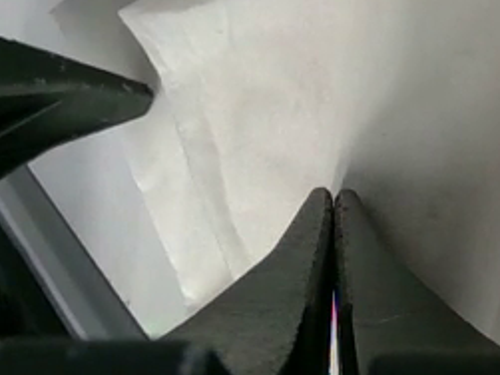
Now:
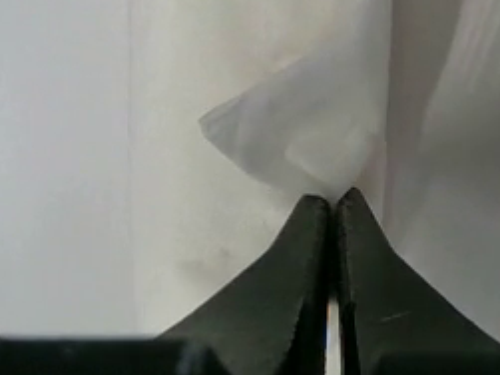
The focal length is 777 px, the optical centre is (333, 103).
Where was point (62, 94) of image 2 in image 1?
hidden
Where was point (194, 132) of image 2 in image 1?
hidden
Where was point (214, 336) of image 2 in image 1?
on the gripper
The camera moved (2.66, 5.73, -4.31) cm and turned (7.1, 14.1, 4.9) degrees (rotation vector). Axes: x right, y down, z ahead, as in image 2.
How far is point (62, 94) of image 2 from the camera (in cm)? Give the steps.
In image 1: hidden, so can't triangulate
Depth by eye: about 21.5 cm
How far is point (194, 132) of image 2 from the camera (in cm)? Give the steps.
In image 1: hidden, so can't triangulate
Depth by eye: about 17.5 cm
